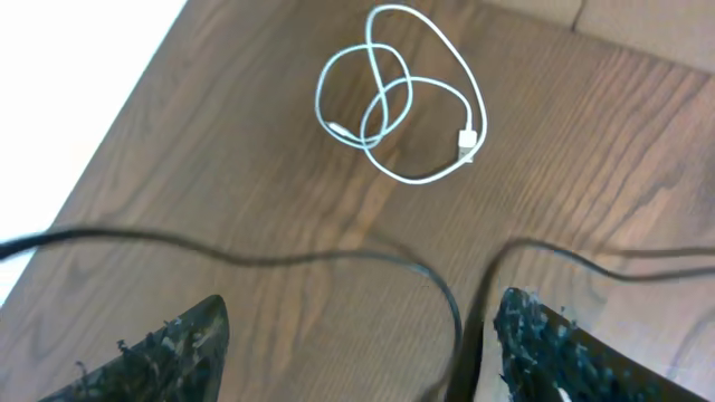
Camera-to-small white plug @ (341, 128) range? Answer in millimetres. Answer in a sentence.

From the viewpoint of this photo, the small white plug @ (341, 128) is 342 millimeters away.

Check whether the distance from the camera to pixel (134, 197) exceeds 680 millimeters.

no

Estimate the camera's range to pixel (318, 184). Answer in millimetres. Answer in a sentence.

The image puts pixel (318, 184) at a depth of 343 millimeters.

When you look at this picture and think about how far things are from the camera, which would you say is nearer, pixel (593, 125) or pixel (287, 193)? Answer in a sentence.

Between pixel (287, 193) and pixel (593, 125), the nearer to the camera turns out to be pixel (593, 125).

Checking: how far is pixel (375, 60) from my camera right now? Answer in millimetres. Answer in a sentence.

Measured from the camera, pixel (375, 60) is 348 millimeters away.

